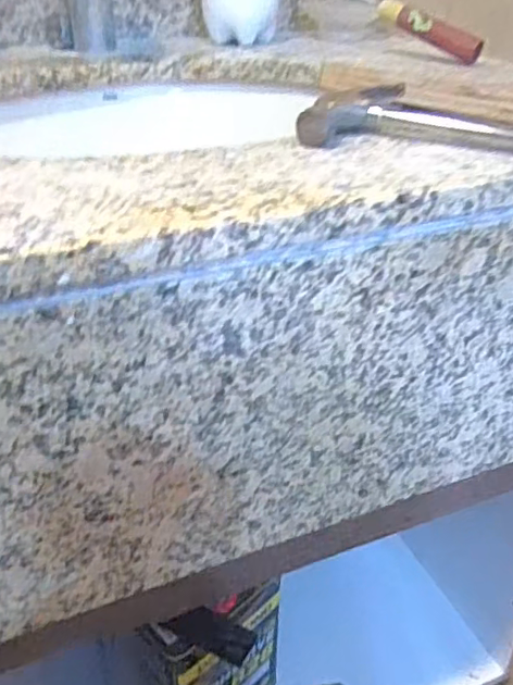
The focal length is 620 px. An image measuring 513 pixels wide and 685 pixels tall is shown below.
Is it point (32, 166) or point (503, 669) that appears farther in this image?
point (503, 669)

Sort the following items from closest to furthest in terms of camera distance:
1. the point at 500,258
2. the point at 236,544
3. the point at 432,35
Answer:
the point at 500,258 → the point at 236,544 → the point at 432,35

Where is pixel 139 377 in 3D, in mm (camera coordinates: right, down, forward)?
(-62, 19, 333)

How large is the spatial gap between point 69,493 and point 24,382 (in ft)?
0.268

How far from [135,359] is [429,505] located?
1.207ft

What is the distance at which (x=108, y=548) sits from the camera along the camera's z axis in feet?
1.280

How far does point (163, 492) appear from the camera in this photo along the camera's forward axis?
38.2cm

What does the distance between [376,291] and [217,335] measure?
0.325ft

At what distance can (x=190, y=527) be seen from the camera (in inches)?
16.17

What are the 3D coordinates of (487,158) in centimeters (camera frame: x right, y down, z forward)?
(14.3, -11.4, 38.7)

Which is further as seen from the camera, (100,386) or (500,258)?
(500,258)

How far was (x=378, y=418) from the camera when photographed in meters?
0.428

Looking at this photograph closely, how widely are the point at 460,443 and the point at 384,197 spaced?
0.233 metres

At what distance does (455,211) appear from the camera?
357 millimetres

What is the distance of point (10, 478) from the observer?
33.3 centimetres

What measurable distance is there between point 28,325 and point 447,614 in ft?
2.873

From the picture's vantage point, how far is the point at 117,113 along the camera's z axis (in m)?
0.679

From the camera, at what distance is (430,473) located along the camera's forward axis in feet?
1.597

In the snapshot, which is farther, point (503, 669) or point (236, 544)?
point (503, 669)

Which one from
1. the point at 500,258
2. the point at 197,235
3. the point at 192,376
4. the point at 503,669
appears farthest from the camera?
the point at 503,669

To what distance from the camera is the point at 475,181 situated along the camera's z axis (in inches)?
14.04

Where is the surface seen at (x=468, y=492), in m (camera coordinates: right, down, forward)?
(0.202, 0.142, 0.584)

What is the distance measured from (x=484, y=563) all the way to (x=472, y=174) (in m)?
0.715
